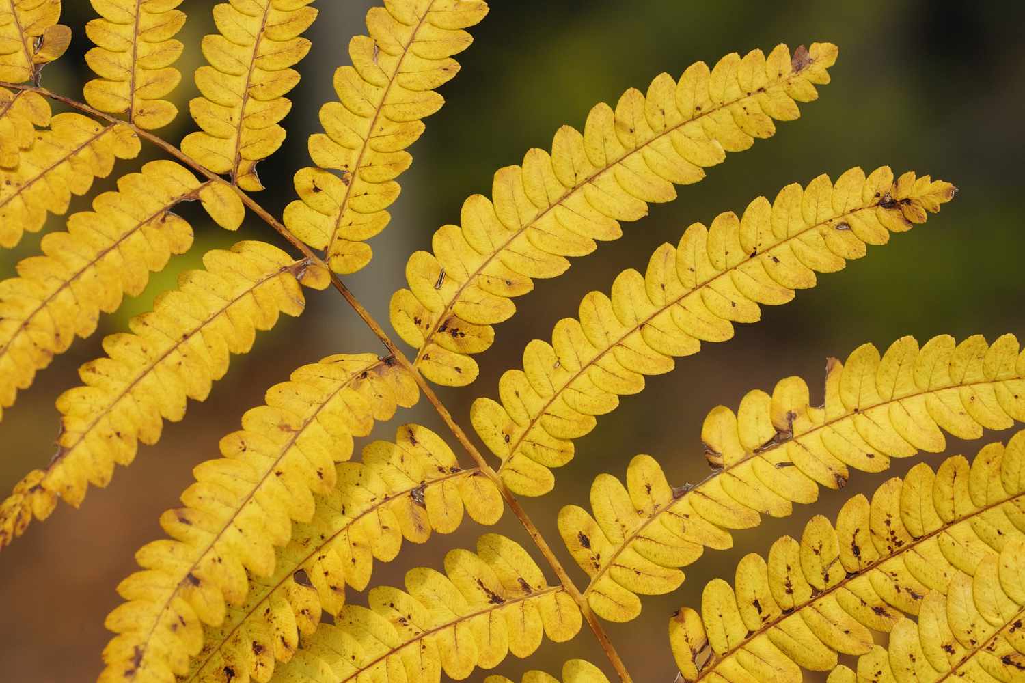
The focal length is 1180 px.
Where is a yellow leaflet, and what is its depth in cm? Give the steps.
Location: (686, 311)
Opposite edges: (481, 437), (911, 175)
Apparent size = sqrt((911 - 481)^2 + (437 - 175)^2) = 504 px
Real size ≈ 9.2 cm
Distance from the camera = focal length * real size / apparent size = 1180 * 9.2 / 504 = 21.5 cm
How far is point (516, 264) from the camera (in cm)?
21.7
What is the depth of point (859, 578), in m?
0.203
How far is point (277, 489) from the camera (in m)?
0.196
